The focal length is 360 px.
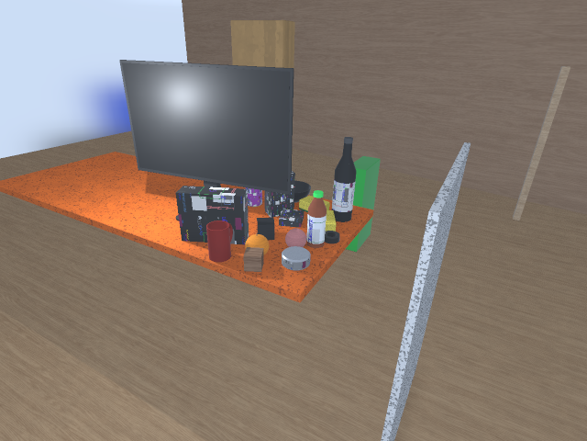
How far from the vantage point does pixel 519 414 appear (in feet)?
4.74

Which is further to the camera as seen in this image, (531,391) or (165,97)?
(531,391)

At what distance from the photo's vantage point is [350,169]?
1.24 metres

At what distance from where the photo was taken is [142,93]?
1219 mm

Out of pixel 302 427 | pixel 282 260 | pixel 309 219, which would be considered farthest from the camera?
pixel 302 427

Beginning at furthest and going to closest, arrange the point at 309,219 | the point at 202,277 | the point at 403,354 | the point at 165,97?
the point at 202,277 > the point at 165,97 > the point at 309,219 > the point at 403,354

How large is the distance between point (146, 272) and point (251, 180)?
55.03 inches

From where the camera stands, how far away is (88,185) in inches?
62.54

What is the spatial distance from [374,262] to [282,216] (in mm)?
1331

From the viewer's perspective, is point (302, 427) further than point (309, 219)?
Yes

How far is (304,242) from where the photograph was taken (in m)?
1.11

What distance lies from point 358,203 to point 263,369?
4.093 ft

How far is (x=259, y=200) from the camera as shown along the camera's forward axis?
1.42 m

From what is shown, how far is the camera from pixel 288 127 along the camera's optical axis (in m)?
1.09

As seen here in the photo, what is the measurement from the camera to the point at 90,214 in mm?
1322

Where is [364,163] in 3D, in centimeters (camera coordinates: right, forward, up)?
(47.7, 240.8, 37.8)

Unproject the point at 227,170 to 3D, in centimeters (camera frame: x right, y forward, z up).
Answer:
(-22.7, 122.6, 17.1)

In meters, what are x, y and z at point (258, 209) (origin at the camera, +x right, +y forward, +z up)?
(-0.137, 1.398, 0.041)

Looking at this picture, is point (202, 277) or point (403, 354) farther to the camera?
point (202, 277)

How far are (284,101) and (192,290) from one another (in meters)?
1.42

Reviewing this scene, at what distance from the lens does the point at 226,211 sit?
1105mm

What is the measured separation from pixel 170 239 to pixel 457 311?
1618 millimetres

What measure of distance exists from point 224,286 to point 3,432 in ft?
3.70
